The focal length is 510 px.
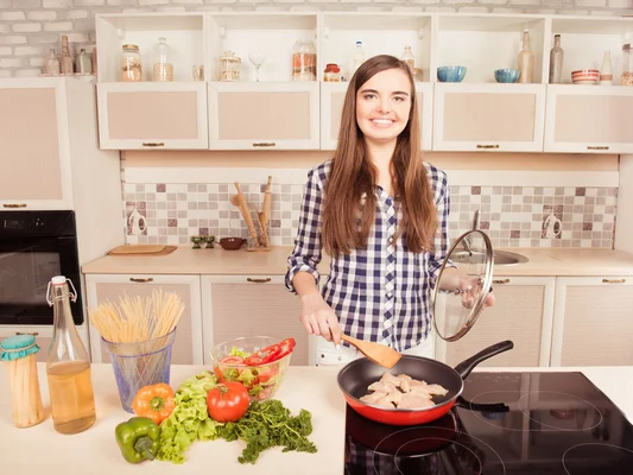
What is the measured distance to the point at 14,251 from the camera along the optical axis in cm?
267

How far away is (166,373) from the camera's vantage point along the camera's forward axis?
3.88ft

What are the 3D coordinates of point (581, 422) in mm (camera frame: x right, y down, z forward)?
(576, 402, 1093)

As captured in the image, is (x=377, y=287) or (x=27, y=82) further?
(x=27, y=82)

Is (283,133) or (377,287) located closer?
(377,287)

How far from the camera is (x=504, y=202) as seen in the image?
123 inches

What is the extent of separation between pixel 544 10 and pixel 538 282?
1.61 m

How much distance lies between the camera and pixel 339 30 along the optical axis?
9.81 feet

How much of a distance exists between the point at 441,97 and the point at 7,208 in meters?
2.34

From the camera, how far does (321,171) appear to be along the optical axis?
1595 mm

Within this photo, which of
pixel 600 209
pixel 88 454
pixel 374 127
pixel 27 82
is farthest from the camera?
pixel 600 209

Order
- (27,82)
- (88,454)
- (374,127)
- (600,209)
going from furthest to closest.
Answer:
(600,209)
(27,82)
(374,127)
(88,454)

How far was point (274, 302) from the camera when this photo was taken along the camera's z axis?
2.67 m

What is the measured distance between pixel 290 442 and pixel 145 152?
2575mm

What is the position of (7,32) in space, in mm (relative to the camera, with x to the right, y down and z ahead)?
(-1840, -1221, 3071)

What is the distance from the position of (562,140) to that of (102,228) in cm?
262

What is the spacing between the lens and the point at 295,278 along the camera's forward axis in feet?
4.98

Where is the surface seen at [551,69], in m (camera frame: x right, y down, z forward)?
(1.34, -0.96, 2.86)

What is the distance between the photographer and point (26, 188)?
263 cm

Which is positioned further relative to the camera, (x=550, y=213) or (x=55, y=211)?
(x=550, y=213)

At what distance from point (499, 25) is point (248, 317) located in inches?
85.1

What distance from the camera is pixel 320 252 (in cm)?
163

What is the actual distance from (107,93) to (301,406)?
2.30 metres
